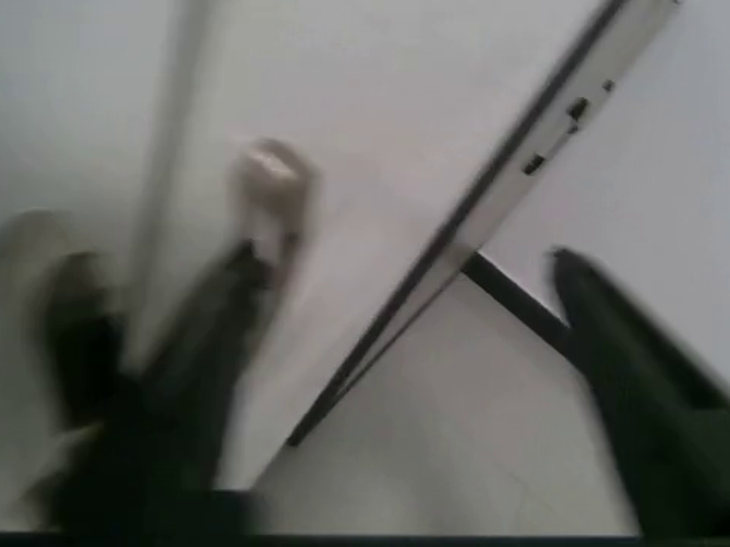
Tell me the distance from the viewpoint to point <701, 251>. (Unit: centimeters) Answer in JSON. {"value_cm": 86.2}
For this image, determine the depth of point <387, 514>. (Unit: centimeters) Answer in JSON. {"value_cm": 77.9}
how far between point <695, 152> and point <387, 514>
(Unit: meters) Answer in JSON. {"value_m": 0.767}
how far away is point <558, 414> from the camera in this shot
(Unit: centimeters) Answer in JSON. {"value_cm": 102.4}
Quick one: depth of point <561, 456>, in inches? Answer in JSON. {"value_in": 38.4}
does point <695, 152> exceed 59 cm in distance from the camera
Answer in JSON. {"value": true}
